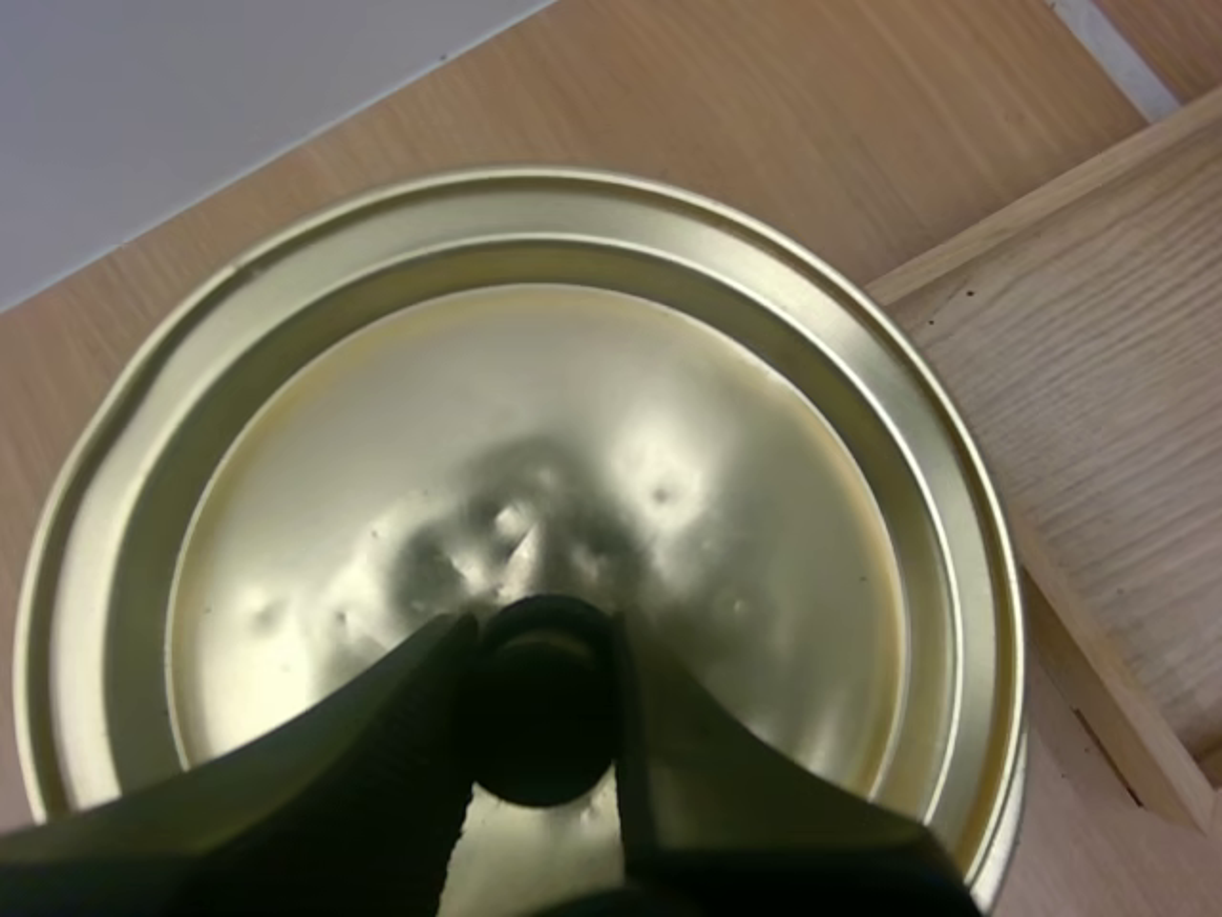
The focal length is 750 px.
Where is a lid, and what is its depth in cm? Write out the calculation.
Position in the image: (482, 390)
Edge pixels: (65, 469), (1012, 557)
Apparent span = √((1012 - 65)² + (557 - 469)²) = 951 px
True span ≈ 17.1 cm
Distance from the camera = focal length × true span / apparent span = 750 × 17.1 / 951 = 13.5 cm
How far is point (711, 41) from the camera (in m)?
0.25
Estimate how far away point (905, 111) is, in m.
0.24
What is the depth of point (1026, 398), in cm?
21.5
